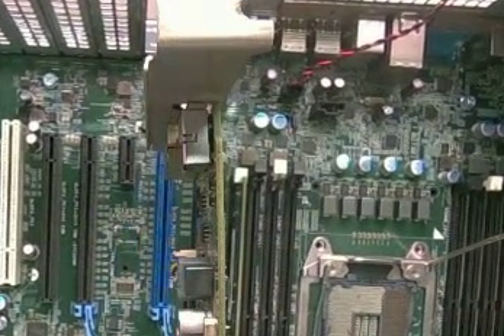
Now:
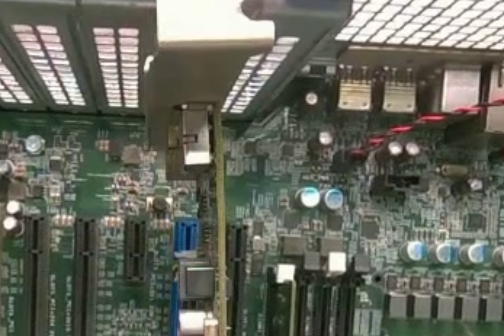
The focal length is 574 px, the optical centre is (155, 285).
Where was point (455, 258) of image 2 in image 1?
[375, 169]
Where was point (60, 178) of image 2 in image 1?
[69, 106]
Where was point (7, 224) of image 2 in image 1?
[30, 139]
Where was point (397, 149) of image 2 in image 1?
[327, 83]
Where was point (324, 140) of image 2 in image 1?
[271, 75]
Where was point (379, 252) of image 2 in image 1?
[316, 165]
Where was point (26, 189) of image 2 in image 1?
[44, 115]
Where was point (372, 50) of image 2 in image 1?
[302, 3]
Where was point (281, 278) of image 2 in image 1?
[237, 178]
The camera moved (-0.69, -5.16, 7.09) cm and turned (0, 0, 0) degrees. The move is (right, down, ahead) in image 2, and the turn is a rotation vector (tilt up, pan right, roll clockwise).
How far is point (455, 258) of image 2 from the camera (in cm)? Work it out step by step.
Match in image 1: (375, 169)
Lens distortion: small
Corrected for the turn = (375, 169) rotated by (0, 0, 0) degrees = (375, 169)
Shift in y = 169 - 258 = -89 px
Pixels from centre = 169 - 285 = -116 px
Depth = (focal length * move down - pixels from centre * move ahead) / shift = (574 * (-5.16) - (-116) * 7.09) / (-89) = (-2961.84 - (-822.44)) / (-89) = -2139.4 / (-89) = 24.0 cm
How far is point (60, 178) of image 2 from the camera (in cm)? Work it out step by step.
Match in image 1: (69, 106)
Lens distortion: small
Corrected for the turn = (69, 106) rotated by (0, 0, 0) degrees = (69, 106)
Shift in y = 106 - 178 = -72 px
Pixels from centre = 106 - 285 = -179 px
Depth = (focal length * move down - pixels from centre * move ahead) / shift = (574 * (-5.16) - (-179) * 7.09) / (-72) = (-2961.84 - (-1269.11)) / (-72) = -1692.73 / (-72) = 23.5 cm
